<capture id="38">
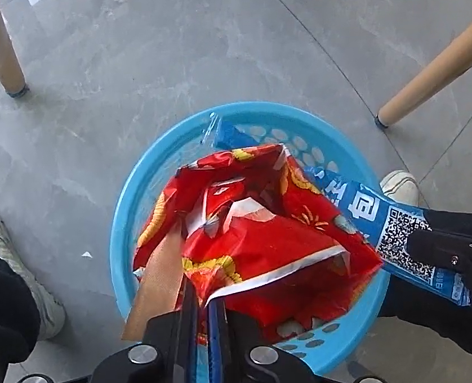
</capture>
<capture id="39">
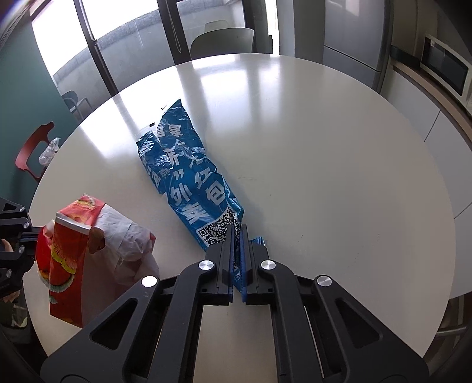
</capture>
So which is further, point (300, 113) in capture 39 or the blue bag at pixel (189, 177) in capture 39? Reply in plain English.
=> Farther: point (300, 113) in capture 39
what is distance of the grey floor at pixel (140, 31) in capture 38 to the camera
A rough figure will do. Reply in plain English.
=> The depth is 0.51 m.
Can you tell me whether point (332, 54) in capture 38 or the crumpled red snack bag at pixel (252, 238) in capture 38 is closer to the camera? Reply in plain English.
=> The crumpled red snack bag at pixel (252, 238) in capture 38 is closest.
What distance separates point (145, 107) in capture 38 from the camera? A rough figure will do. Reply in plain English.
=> Its depth is about 0.50 m.
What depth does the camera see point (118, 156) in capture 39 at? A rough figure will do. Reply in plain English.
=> Approximately 0.22 m.
